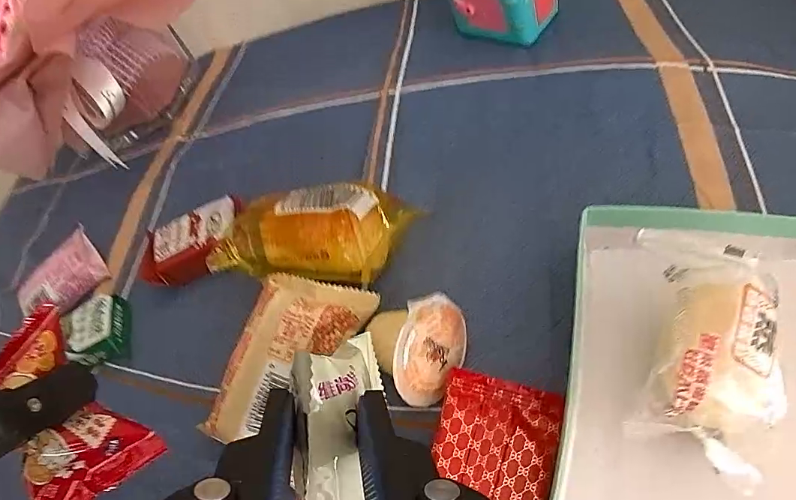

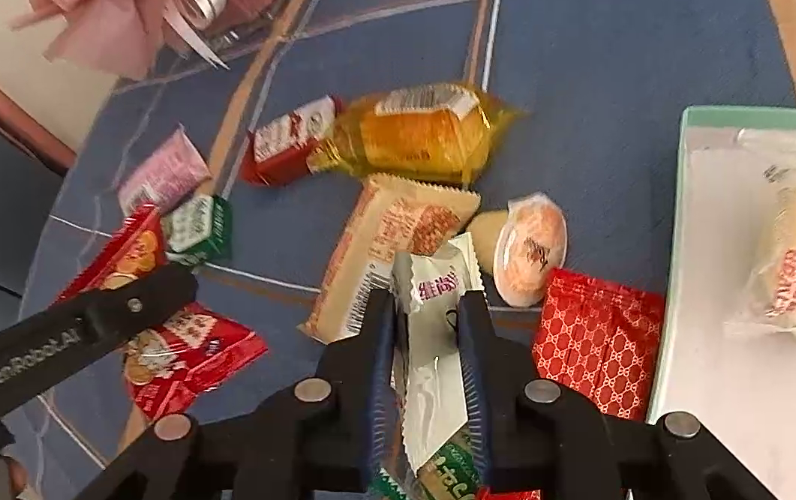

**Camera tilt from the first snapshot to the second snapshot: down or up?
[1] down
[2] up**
[1]

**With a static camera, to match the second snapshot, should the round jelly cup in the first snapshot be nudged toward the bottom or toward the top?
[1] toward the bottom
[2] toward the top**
[2]

